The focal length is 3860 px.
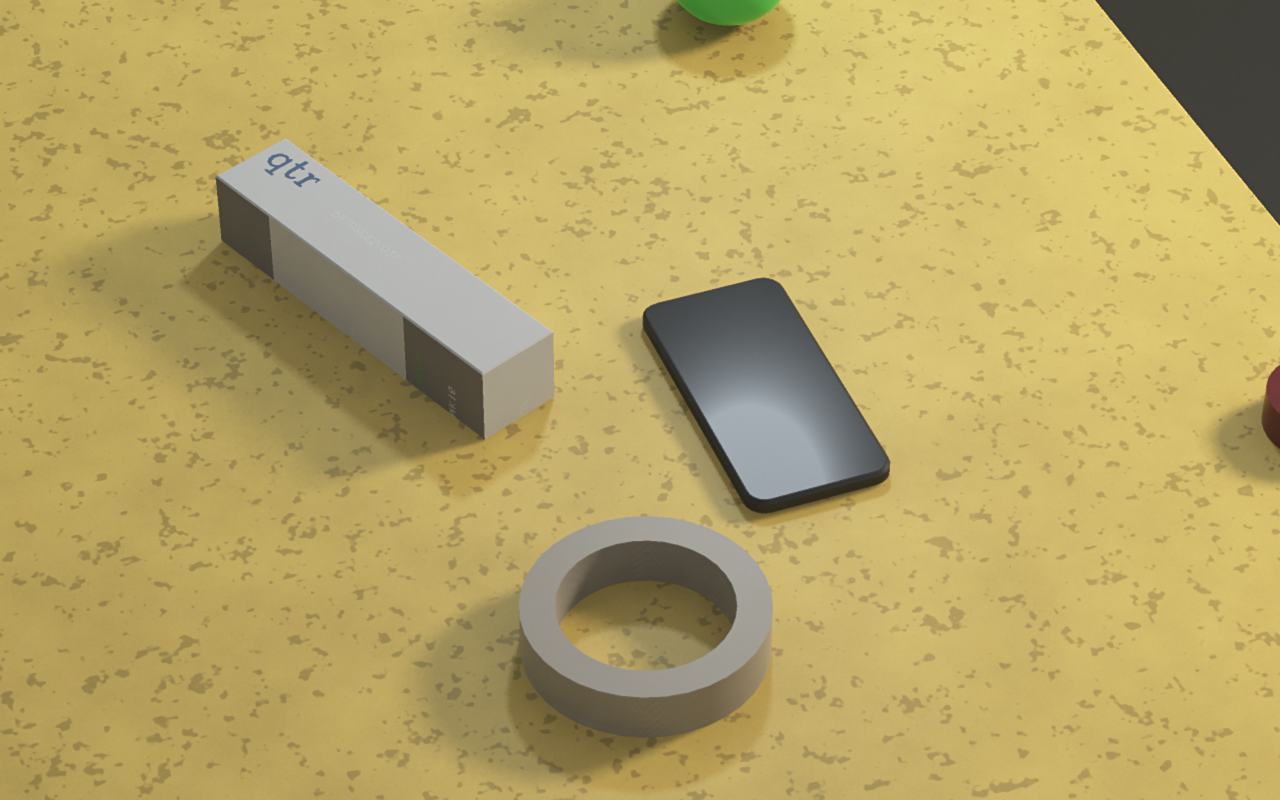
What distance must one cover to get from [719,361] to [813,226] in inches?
4.53

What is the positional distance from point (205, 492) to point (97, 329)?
123 millimetres

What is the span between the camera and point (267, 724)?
5.208 ft

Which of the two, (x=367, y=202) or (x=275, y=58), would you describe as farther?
(x=275, y=58)

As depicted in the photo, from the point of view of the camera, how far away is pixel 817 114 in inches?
74.30

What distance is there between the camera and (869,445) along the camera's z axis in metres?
1.700

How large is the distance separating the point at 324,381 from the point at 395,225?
0.080m

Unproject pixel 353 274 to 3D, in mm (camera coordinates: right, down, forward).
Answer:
(-129, -56, 1736)

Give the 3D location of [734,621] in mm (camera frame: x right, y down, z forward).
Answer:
(39, 92, 1598)

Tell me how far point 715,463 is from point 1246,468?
0.768 feet

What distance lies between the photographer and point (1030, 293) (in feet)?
5.867

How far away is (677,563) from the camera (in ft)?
5.376

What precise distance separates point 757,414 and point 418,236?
0.583 ft

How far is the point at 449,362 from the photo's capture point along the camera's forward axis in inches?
67.10

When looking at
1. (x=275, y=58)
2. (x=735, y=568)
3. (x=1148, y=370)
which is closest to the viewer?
(x=735, y=568)

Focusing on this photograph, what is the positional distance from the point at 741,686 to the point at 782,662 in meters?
0.033

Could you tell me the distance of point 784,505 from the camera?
1.678 meters

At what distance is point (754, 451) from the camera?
169.7 centimetres

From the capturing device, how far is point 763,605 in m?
1.605

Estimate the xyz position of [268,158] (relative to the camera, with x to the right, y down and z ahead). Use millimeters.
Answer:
(-173, -112, 1797)

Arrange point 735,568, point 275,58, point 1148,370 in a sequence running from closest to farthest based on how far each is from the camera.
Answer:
point 735,568
point 1148,370
point 275,58

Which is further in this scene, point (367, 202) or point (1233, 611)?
point (367, 202)
